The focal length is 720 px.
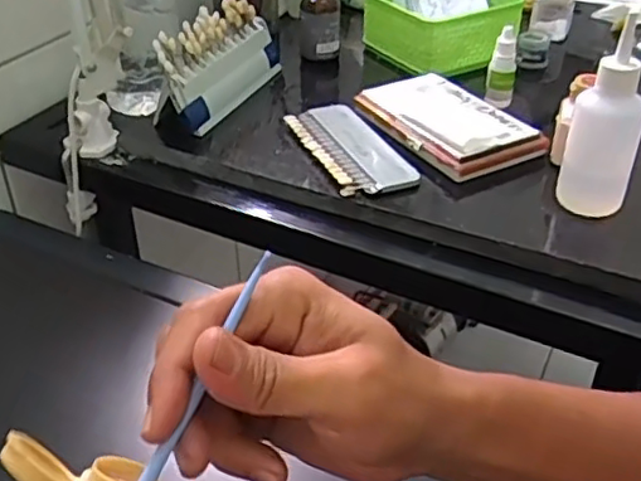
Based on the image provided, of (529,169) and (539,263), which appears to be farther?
(529,169)

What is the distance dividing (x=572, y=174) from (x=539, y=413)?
0.246 meters

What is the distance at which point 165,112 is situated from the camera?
67.8 cm

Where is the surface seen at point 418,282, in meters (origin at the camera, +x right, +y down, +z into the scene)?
(0.073, 0.031, 0.542)

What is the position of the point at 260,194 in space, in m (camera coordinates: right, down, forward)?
(-0.052, -0.039, 0.613)

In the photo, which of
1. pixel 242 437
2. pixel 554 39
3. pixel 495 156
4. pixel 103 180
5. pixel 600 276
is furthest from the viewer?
pixel 554 39

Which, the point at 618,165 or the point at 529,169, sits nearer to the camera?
the point at 618,165

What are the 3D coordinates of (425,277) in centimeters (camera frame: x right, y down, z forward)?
(7.7, 2.7, 53.8)

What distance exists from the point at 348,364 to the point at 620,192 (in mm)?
345

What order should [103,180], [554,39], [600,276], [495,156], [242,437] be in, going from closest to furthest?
[242,437]
[600,276]
[495,156]
[103,180]
[554,39]

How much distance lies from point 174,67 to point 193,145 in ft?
0.239

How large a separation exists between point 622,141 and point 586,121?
0.031m

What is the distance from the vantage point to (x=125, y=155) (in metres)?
0.665

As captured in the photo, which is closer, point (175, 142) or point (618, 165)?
point (618, 165)

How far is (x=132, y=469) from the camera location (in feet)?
0.907

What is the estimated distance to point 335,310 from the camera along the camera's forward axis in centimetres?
30.4

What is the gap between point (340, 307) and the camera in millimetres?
304

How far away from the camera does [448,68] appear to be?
779 millimetres

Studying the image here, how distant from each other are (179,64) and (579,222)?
0.363m

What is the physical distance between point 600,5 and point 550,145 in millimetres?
441

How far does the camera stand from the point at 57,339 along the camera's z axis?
22.62 inches

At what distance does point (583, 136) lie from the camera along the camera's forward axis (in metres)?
0.516

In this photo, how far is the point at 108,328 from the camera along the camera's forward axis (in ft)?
1.894
